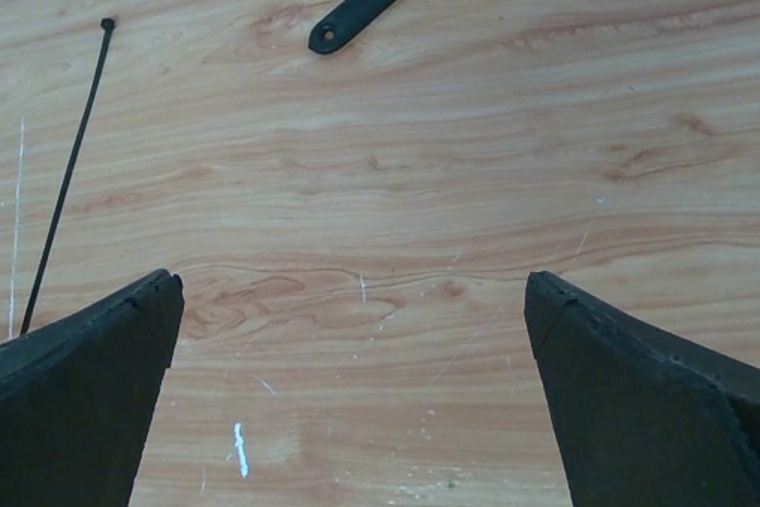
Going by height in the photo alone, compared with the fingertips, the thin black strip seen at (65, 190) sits higher.
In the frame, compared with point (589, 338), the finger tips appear higher.
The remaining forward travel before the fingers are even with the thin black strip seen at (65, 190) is 0.180 m.
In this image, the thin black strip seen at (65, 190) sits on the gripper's left.
